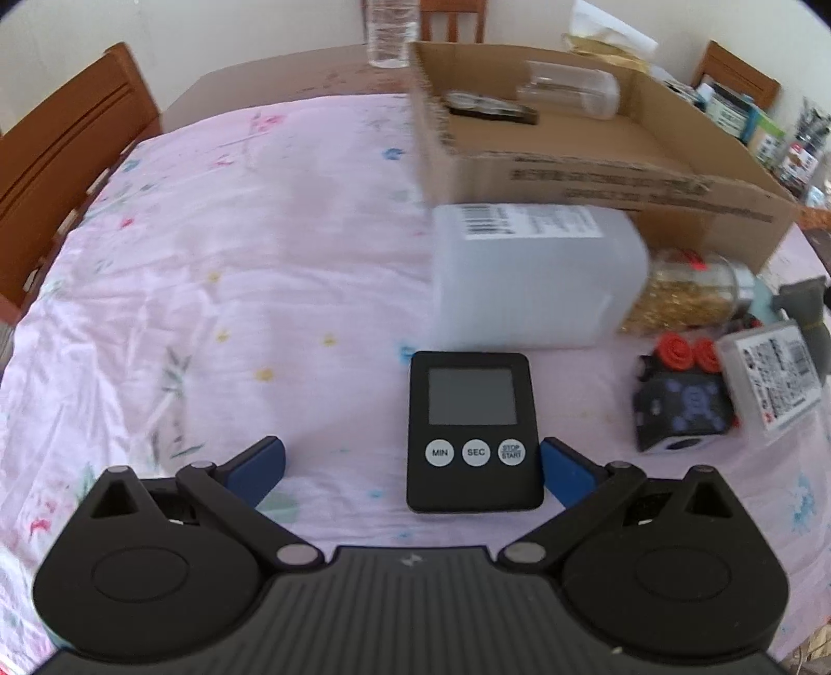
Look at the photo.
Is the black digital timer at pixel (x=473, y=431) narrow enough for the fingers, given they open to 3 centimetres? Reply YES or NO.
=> NO
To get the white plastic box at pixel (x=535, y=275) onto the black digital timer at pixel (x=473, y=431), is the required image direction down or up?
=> down
